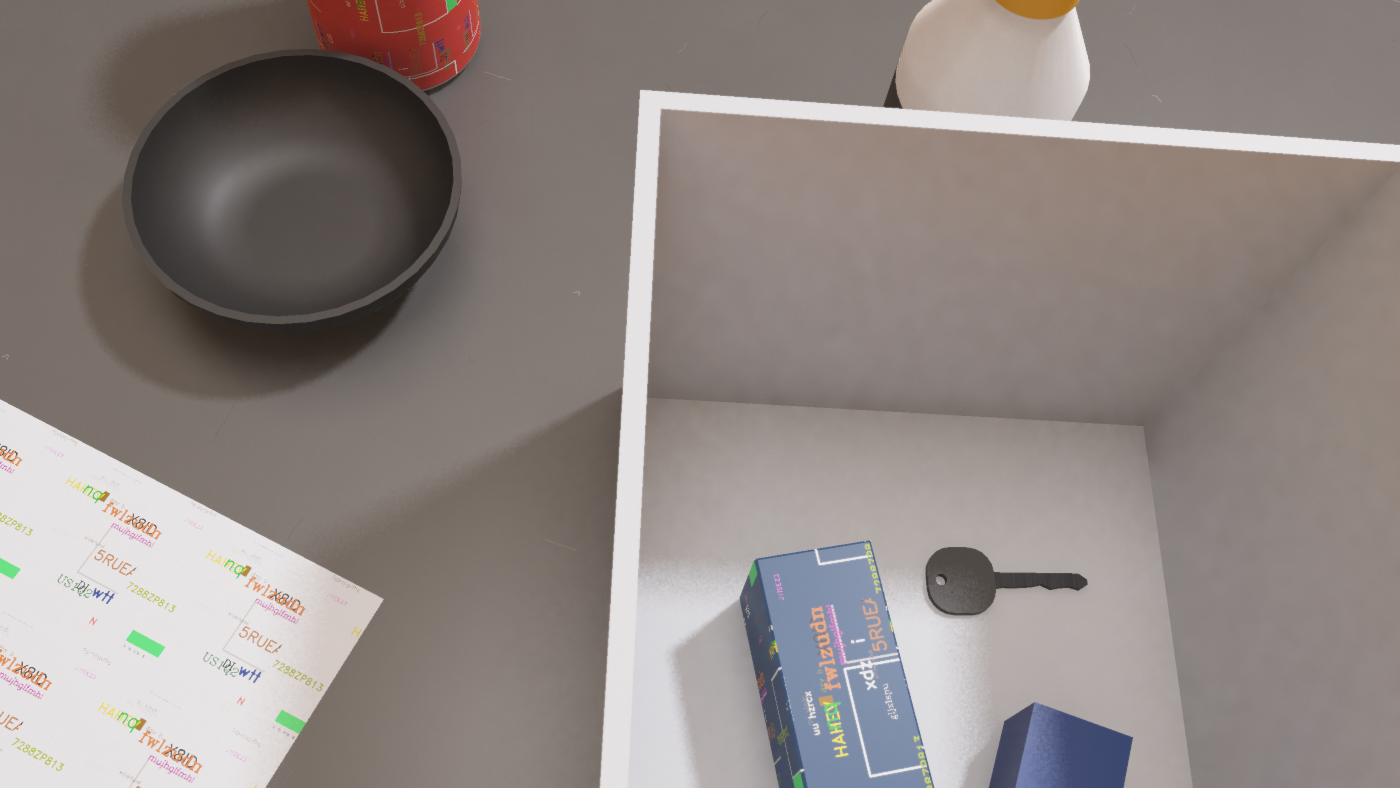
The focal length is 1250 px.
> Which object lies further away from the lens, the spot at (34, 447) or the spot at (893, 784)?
The spot at (34, 447)
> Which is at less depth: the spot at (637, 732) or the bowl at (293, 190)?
The spot at (637, 732)
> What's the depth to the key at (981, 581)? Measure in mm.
Roughly 435 millimeters
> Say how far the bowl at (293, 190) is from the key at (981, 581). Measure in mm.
Roughly 295 millimeters
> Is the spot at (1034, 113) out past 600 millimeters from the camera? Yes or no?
No
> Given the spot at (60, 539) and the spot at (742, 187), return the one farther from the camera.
The spot at (60, 539)
